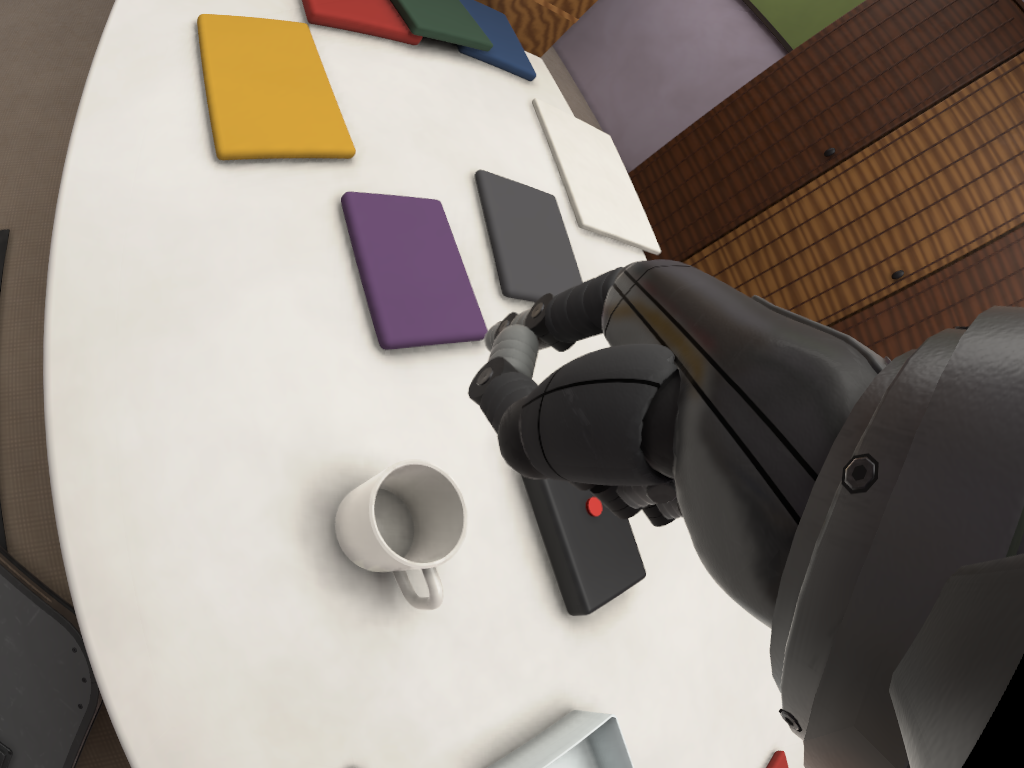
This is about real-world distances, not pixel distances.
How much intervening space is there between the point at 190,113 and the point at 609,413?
621 mm

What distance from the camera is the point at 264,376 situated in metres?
0.416

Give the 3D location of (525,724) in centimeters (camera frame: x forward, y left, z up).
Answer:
(43.4, -1.4, -34.6)

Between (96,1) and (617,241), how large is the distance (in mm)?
2143

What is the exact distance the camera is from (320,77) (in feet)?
1.864

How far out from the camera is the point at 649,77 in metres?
2.671

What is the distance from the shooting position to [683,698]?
578 mm

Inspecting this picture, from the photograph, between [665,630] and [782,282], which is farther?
[782,282]

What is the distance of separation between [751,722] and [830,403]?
89.8cm

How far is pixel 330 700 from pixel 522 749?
20.0 centimetres

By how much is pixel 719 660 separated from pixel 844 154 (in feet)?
6.539

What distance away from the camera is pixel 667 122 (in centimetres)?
264.3

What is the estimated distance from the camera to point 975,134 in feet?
3.895

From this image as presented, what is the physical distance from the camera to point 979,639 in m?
0.013

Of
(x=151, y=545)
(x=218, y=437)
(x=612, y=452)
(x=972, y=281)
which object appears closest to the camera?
(x=612, y=452)

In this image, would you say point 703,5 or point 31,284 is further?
point 703,5

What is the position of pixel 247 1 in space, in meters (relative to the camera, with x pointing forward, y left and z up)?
(0.557, 0.415, 0.600)

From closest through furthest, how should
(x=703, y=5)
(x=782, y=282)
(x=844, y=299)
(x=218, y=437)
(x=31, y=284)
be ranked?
(x=218, y=437) < (x=31, y=284) < (x=844, y=299) < (x=782, y=282) < (x=703, y=5)

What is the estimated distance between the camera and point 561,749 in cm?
38.8

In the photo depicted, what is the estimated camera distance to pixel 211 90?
454 millimetres

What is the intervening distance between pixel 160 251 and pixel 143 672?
14.34 inches

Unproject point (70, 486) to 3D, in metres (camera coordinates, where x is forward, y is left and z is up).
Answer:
(0.276, 0.336, -0.078)

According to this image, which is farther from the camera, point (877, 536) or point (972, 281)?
point (972, 281)
